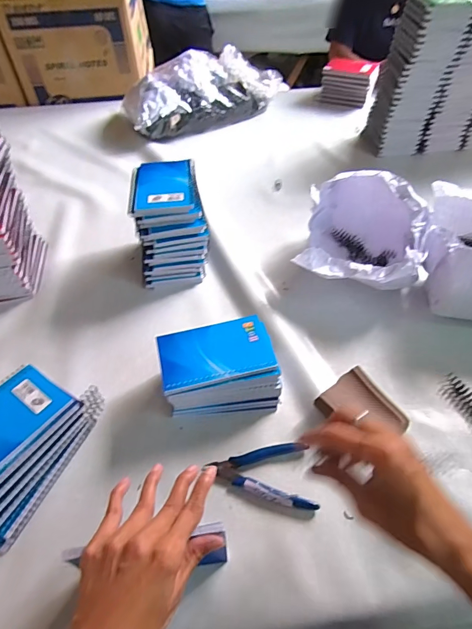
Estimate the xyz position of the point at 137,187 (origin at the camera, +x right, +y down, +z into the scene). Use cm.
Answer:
(-14.6, -18.9, 56.5)

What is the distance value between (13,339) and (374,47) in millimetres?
1527

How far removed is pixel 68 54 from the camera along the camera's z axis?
1074mm

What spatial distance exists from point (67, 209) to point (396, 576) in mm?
802

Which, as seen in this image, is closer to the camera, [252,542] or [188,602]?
[188,602]

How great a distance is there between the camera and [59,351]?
54.5 centimetres

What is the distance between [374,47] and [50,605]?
1.731m

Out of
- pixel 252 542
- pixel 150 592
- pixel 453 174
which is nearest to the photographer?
pixel 150 592

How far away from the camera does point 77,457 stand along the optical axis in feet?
1.448

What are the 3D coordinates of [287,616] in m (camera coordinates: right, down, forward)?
(0.046, 0.272, 0.343)

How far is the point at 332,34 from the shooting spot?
137.3cm

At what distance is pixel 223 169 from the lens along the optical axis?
0.847 m

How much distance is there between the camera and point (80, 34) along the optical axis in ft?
3.434

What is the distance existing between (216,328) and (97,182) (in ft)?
1.871

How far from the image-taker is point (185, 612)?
0.336m

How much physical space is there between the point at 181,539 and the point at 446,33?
949 millimetres

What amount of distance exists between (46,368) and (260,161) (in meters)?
0.652

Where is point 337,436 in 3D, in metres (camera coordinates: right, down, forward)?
(0.079, 0.095, 0.298)

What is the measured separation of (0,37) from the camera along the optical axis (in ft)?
3.396

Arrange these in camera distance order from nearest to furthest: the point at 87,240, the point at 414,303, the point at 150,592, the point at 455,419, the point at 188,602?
the point at 150,592
the point at 188,602
the point at 455,419
the point at 414,303
the point at 87,240

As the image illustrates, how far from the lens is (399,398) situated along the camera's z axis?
48.1 centimetres

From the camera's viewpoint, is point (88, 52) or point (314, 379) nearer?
point (314, 379)

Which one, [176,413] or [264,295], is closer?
[176,413]
